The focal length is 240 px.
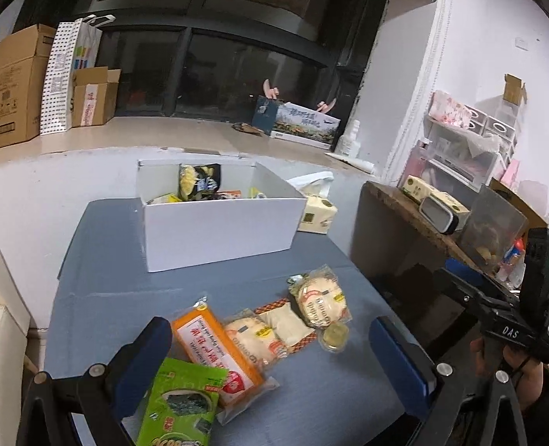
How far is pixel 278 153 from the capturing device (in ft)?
2.271

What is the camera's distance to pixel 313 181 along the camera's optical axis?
1.770 feet

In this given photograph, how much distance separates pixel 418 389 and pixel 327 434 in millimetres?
229

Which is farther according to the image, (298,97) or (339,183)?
(298,97)

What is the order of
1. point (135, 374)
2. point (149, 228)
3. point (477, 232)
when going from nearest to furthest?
1. point (135, 374)
2. point (149, 228)
3. point (477, 232)

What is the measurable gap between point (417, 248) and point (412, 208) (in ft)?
2.290

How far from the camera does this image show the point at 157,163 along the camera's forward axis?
1.463 feet

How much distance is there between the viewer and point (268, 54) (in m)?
0.934

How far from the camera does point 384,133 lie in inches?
32.08

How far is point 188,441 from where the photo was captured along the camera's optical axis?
0.136 meters

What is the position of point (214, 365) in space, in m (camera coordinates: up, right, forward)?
(-0.154, -0.066, 0.221)

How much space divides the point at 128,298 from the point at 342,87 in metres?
1.253

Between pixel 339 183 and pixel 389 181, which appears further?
pixel 389 181

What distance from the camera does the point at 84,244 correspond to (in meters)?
0.337

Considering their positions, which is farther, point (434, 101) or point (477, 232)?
point (434, 101)

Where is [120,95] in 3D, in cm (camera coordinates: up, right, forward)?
(57.3, -65.5, 77.2)

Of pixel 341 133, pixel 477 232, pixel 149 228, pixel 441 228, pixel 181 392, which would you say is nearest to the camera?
pixel 181 392

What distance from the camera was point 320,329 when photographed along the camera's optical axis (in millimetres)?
329

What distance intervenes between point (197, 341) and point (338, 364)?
0.642 ft

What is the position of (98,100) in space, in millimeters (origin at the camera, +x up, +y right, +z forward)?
(436, -585, 566)

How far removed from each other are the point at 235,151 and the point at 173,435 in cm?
58.2

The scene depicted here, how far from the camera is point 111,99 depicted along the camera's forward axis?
26.28 inches

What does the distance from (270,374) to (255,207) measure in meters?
0.250
